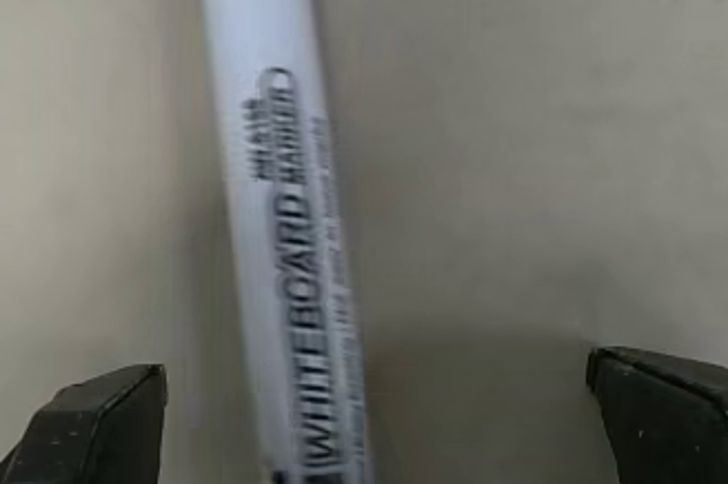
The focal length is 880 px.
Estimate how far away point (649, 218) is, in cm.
10.8
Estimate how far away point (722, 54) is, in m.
0.108
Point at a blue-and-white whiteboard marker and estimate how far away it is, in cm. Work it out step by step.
Pixel: (289, 311)
Opposite edges: (245, 357), (359, 342)
Size in pixels = √((359 - 245)² + (357 - 342)²) = 115 px
True size ≈ 1.4 cm
Distance from the camera = focal length · true size / size in pixels = 880 · 1.4 / 115 = 10.7 cm
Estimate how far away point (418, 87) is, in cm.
11.2
